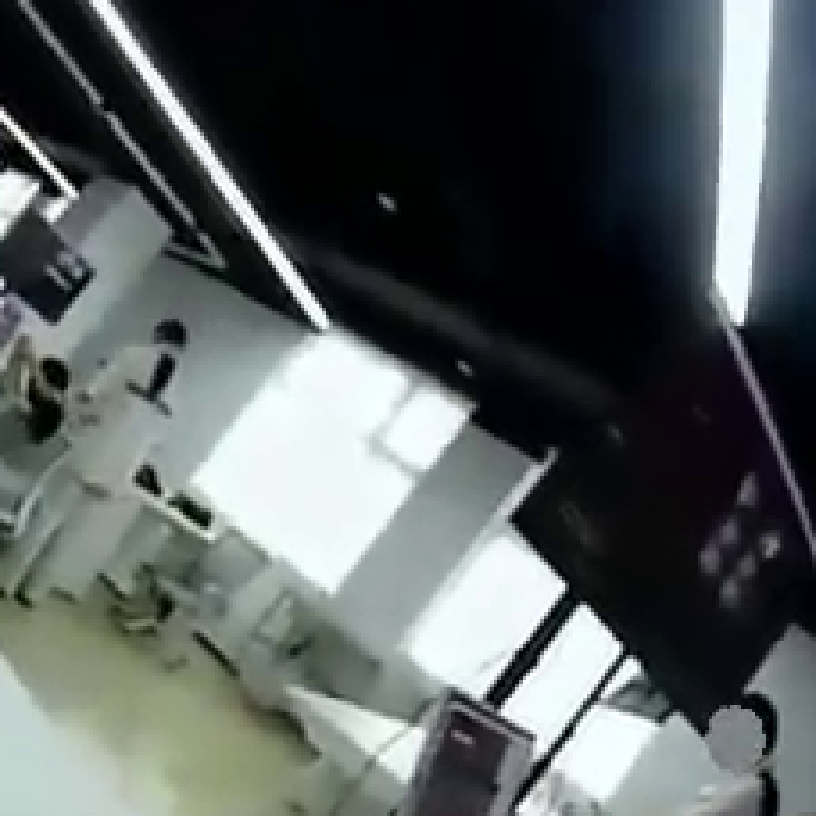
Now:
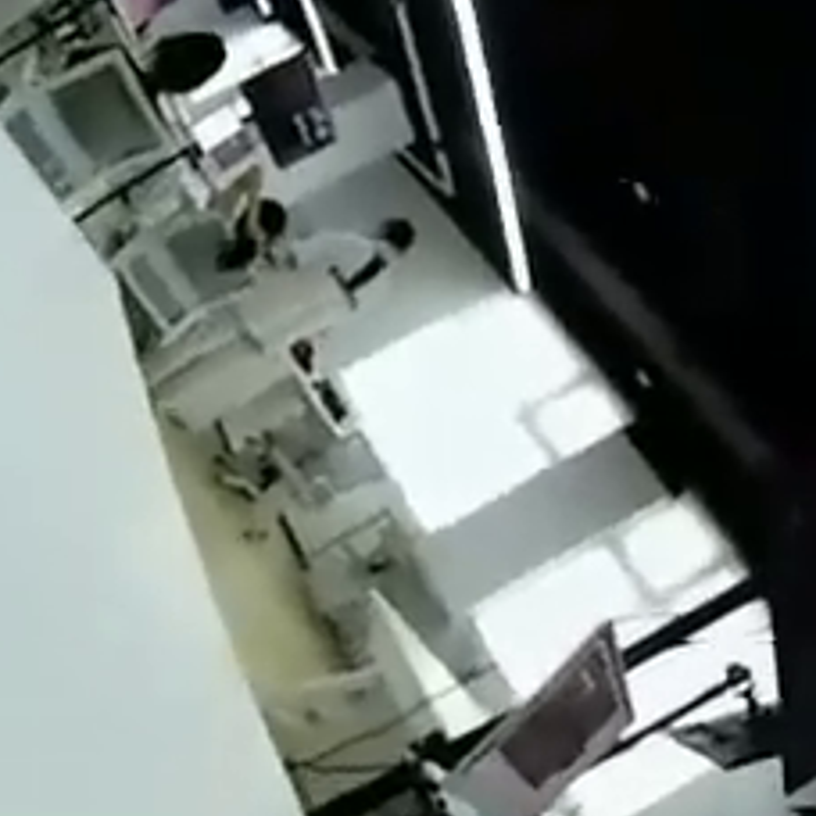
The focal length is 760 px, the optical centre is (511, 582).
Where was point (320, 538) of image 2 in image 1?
[236, 640]
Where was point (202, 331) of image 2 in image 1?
[45, 507]
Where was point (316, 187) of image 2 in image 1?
[92, 325]
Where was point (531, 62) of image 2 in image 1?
[245, 120]
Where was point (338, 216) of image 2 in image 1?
[121, 337]
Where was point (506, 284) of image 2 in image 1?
[308, 329]
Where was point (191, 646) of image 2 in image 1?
out of view
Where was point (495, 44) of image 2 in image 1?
[204, 118]
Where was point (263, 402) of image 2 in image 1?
[130, 541]
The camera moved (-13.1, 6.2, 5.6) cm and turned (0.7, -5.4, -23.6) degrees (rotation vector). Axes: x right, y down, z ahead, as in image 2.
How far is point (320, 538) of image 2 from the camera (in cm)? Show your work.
In image 1: (236, 640)
Lens distortion: too large to triangulate
Estimated depth: about 492.8 cm
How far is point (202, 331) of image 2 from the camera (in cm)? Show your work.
In image 1: (45, 507)
Lens distortion: too large to triangulate
Estimated depth: about 310.8 cm
